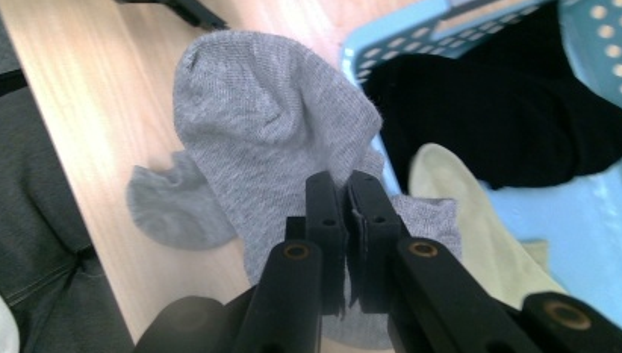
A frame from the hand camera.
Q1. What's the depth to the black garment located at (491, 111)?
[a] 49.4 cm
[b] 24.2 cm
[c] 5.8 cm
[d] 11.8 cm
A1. [b]

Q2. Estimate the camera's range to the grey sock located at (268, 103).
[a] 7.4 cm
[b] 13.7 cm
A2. [b]

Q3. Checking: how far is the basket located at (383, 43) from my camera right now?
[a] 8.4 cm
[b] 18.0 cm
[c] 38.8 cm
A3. [b]

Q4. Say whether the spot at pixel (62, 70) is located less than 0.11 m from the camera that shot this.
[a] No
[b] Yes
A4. [a]

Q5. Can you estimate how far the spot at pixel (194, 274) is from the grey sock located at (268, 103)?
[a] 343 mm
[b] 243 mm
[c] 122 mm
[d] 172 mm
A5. [d]

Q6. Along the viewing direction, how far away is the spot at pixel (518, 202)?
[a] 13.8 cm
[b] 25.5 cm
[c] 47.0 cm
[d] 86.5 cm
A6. [b]

